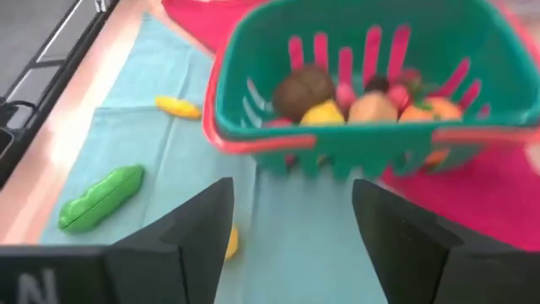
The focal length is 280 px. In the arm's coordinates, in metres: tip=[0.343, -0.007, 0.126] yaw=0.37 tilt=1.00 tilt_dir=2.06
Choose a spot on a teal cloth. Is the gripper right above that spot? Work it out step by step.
Teal cloth: at (300, 263)
Where the gripper would land: (313, 272)
Offset right in the image ≈ -0.010 m
Offset up in the image ≈ 0.008 m
Image right, in the arm's axes = (cos(yaw), sin(yaw)) = (cos(0.37), sin(0.37)) = (0.932, 0.362)
Image up, in the arm's axes = (-sin(yaw), cos(yaw)) = (-0.362, 0.932)
Move = offset right × image right + offset up × image up = -0.010 × (0.932, 0.362) + 0.008 × (-0.362, 0.932) = (-0.012, 0.004) m
New position = tip + move = (0.343, -0.007) + (-0.012, 0.004) = (0.331, -0.003) m
Distance to move = √((-0.012)² + 0.004²) = 0.013 m
Lined up (within 0.02 m)? 0.013 < 0.02, so yes
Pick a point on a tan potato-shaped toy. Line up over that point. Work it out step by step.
Tan potato-shaped toy: at (374, 109)
Where the gripper would land: (313, 272)
Offset right in the image ≈ 0.066 m
Offset up in the image ≈ 0.123 m
Image right, in the arm's axes = (cos(yaw), sin(yaw)) = (cos(0.37), sin(0.37)) = (0.932, 0.362)
Image up, in the arm's axes = (-sin(yaw), cos(yaw)) = (-0.362, 0.932)
Move = offset right × image right + offset up × image up = 0.066 × (0.932, 0.362) + 0.123 × (-0.362, 0.932) = (0.017, 0.139) m
New position = tip + move = (0.343, -0.007) + (0.017, 0.139) = (0.360, 0.132) m
Distance to move = √(0.017² + 0.139²) = 0.140 m
Lined up before the move (within 0.02 m)? 0.140 ≥ 0.02, so no
